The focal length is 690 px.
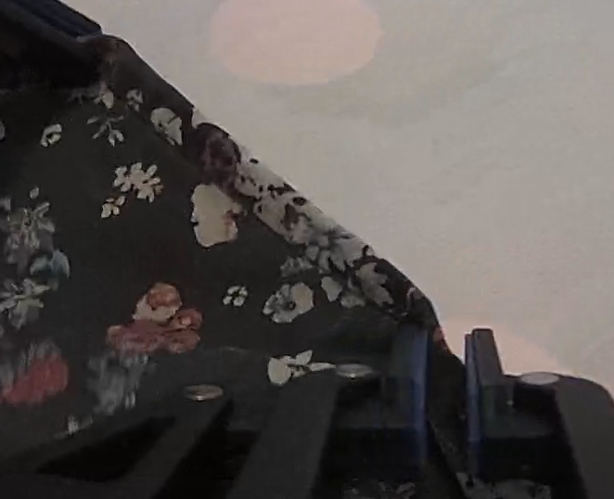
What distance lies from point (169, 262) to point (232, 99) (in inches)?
2.59

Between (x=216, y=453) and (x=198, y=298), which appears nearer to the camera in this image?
(x=216, y=453)

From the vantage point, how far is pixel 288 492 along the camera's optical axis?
0.230 feet

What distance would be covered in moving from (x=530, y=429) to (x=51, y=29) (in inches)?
7.00

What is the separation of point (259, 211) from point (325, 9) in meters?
0.100

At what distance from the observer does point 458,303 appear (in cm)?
17.6

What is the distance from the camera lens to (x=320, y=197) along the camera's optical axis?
19.1cm

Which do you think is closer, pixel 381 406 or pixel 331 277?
pixel 381 406

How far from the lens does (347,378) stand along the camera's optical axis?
98mm

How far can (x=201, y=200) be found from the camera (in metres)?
0.172

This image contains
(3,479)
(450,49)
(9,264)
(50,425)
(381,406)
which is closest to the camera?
(3,479)

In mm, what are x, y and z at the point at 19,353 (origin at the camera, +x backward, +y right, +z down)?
(-151, -67, 25)

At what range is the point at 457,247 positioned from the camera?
0.184 m

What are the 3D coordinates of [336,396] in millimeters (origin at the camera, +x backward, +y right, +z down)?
(-94, 4, 20)

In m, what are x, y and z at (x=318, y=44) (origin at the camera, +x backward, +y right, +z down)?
(-0.223, 0.003, -0.067)

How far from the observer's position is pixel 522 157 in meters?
0.203

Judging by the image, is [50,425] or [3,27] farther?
[3,27]

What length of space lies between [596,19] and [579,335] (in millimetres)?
138

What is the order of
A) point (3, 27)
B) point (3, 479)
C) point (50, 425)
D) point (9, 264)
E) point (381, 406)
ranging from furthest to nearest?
point (3, 27)
point (9, 264)
point (50, 425)
point (381, 406)
point (3, 479)

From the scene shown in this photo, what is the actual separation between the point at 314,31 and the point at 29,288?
0.127 metres

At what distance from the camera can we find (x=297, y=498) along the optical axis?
6.9 centimetres

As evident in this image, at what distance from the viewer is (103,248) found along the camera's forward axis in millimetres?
167

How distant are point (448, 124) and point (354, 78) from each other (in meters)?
0.034
